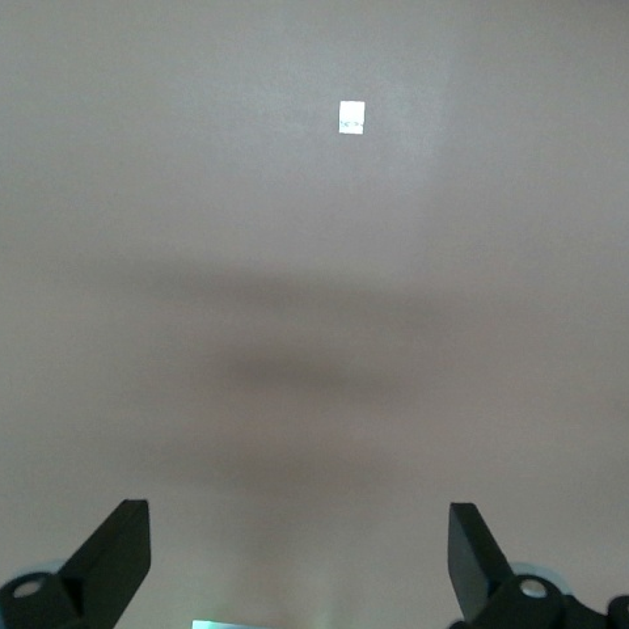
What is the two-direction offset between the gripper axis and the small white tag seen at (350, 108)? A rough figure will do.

right: 3 centimetres, up: 24 centimetres

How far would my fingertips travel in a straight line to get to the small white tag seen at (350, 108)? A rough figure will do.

44 centimetres

